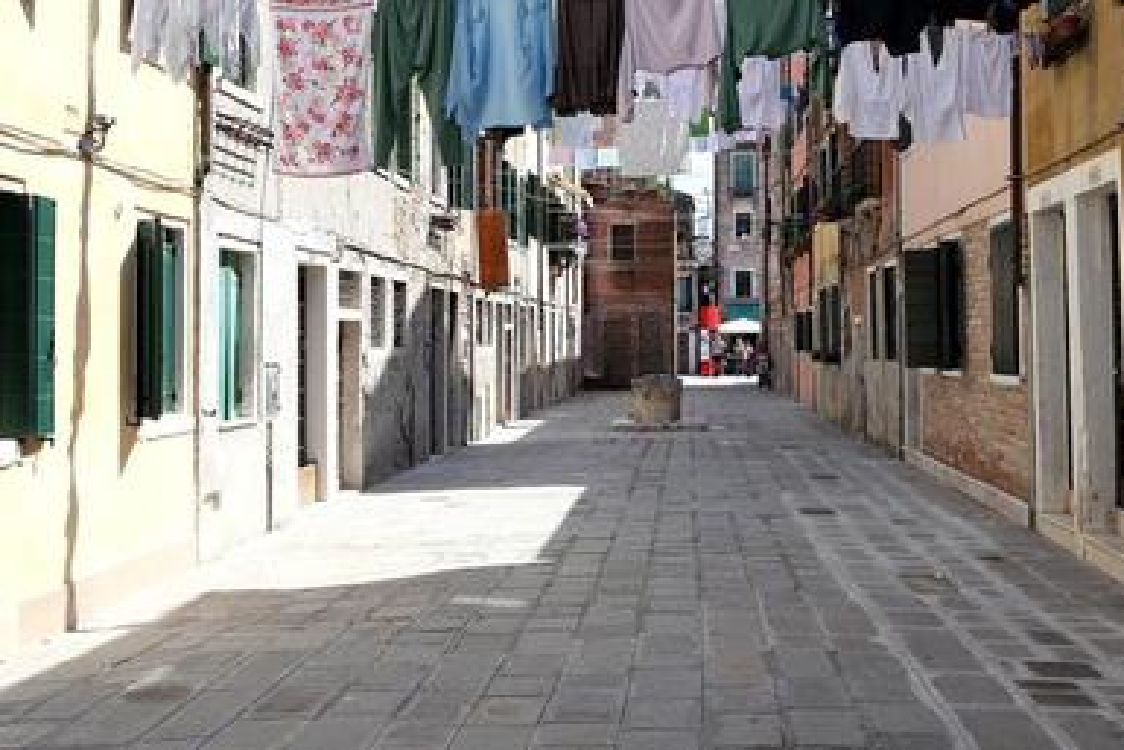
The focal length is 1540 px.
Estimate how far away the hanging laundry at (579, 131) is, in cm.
1145.3
